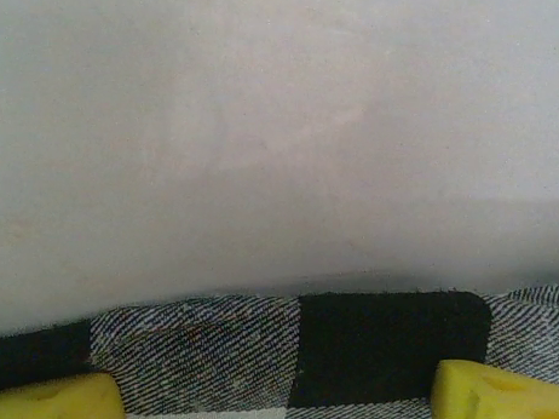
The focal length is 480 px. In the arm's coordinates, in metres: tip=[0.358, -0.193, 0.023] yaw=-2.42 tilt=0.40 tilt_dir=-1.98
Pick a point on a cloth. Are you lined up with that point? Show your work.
Cloth: at (259, 397)
Going straight down, the gripper lands at: (263, 386)
Offset right in the image ≈ -0.001 m
Offset up in the image ≈ -0.002 m
Image right, in the arm's axes = (cos(yaw), sin(yaw)) = (cos(-2.42), sin(-2.42)) = (-0.751, -0.661)
Image up, in the arm's axes = (-sin(yaw), cos(yaw)) = (0.661, -0.751)
Move = offset right * image right + offset up * image up = -0.001 * (-0.751, -0.661) + (-0.002) * (0.661, -0.751) = (-0.001, 0.002) m
Target = tip + move = (0.358, -0.193) + (-0.001, 0.002) = (0.357, -0.191) m
Length of the move = sqrt((-0.001)^2 + 0.002^2) = 0.002 m
Lined up (within 0.02 m)? 0.002 < 0.02, so yes
